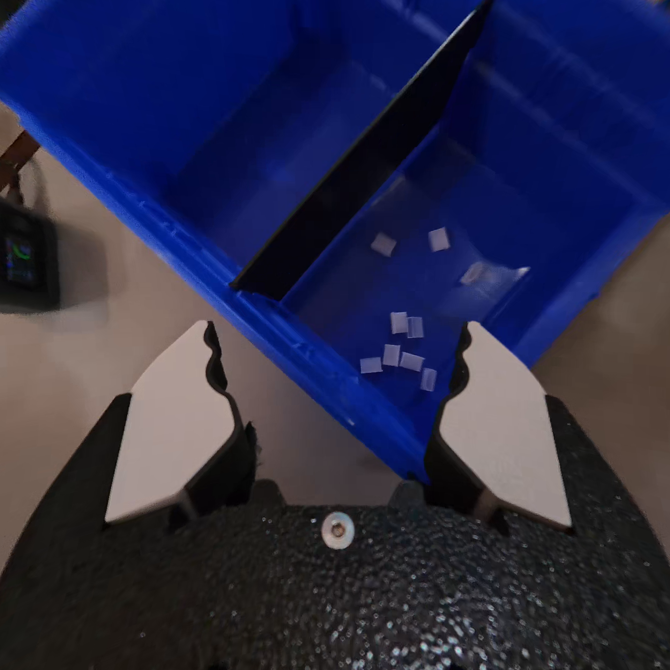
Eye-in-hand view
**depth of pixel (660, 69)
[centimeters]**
About 12.3 centimeters

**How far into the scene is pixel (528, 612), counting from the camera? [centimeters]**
About 4.1 centimeters

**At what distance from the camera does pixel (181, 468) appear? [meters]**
About 0.063 meters

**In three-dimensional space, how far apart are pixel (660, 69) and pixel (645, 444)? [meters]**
About 0.229 meters

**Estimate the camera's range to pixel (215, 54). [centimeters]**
About 18.6 centimeters

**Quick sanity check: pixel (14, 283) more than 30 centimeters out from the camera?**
No

